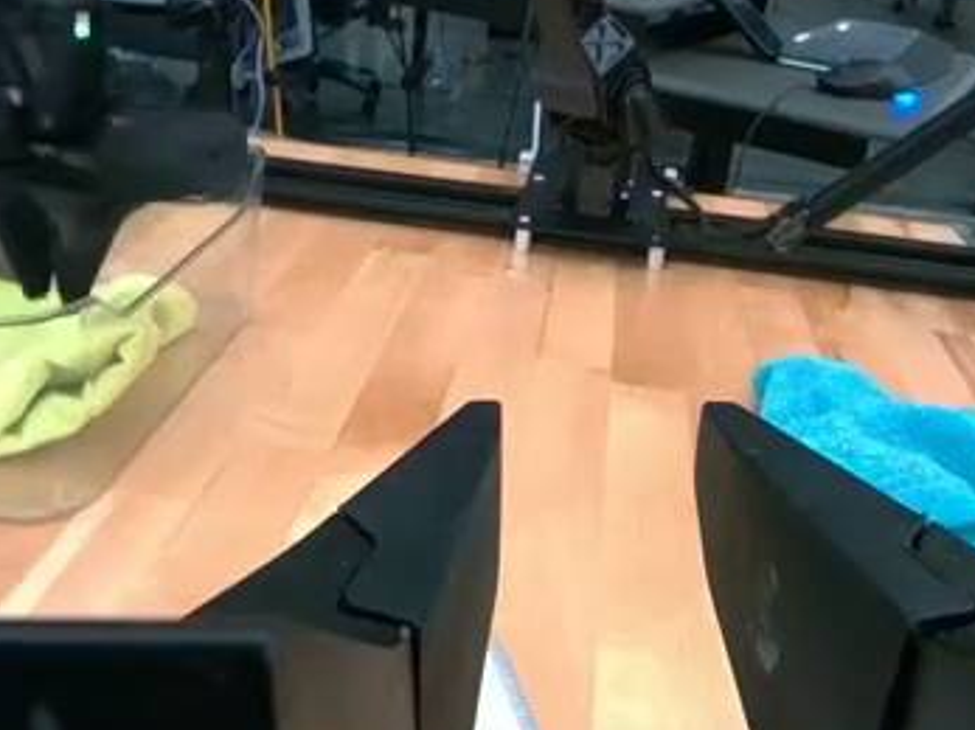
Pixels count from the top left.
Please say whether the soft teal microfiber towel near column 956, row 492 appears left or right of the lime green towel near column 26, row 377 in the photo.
right

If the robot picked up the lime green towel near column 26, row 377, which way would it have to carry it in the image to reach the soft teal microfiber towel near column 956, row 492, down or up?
down

